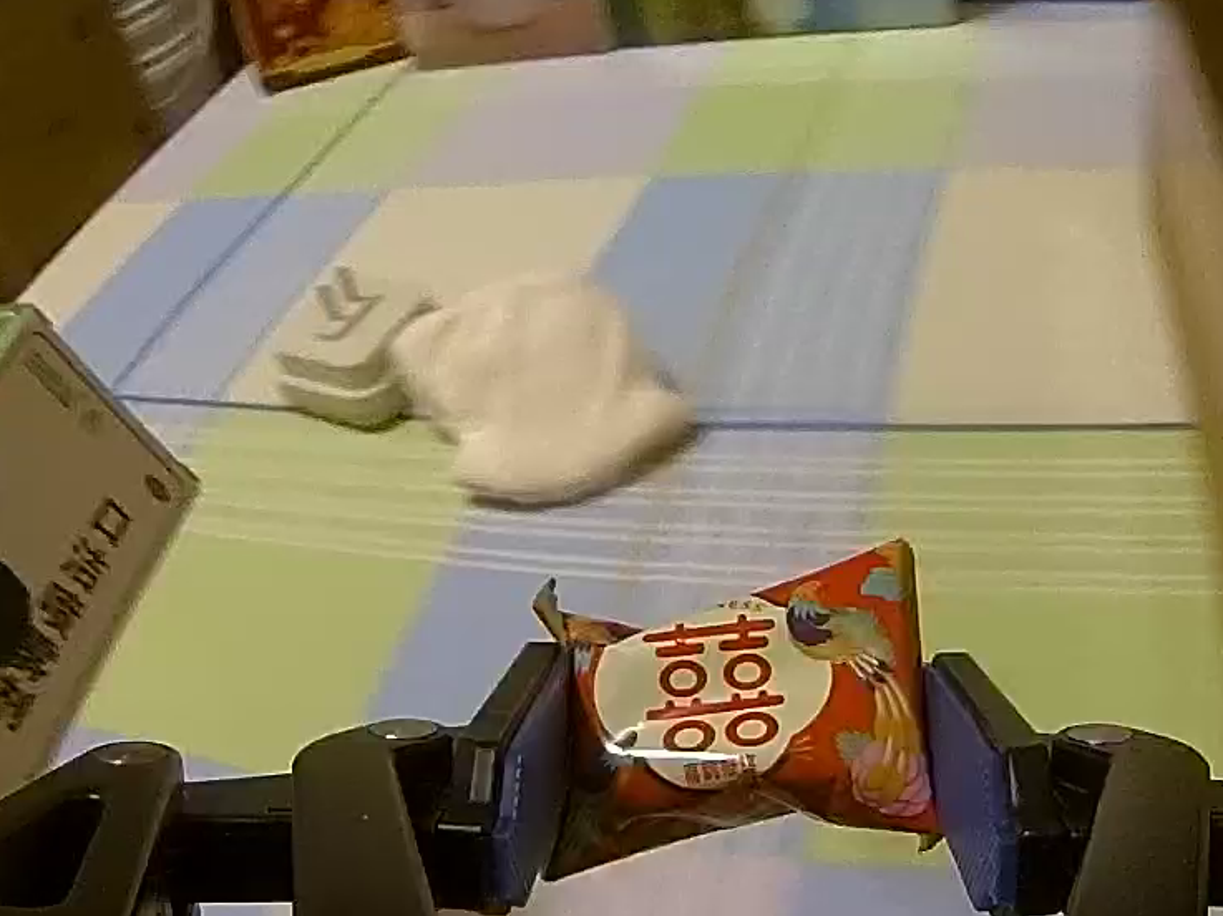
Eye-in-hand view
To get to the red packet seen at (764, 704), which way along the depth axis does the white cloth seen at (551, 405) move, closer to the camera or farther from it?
closer
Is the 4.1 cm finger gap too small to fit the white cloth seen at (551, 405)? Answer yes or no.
yes
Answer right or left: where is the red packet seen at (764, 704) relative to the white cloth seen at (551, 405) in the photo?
right
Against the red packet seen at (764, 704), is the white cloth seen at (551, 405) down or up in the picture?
up
